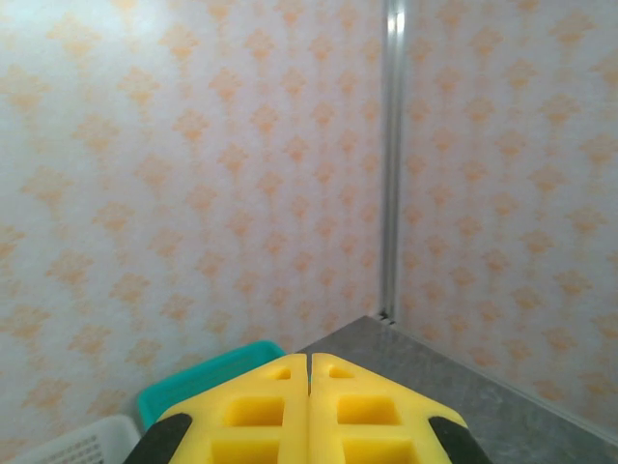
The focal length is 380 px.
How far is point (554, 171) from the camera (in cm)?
67.2
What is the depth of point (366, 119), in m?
0.860
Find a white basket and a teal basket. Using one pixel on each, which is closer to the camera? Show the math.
White basket: pixel (103, 442), depth ≈ 57.8 cm
Teal basket: pixel (219, 369), depth ≈ 70.9 cm
Comparison: 57.8 < 70.9
Closer to the camera: white basket
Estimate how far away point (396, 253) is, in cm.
99.5
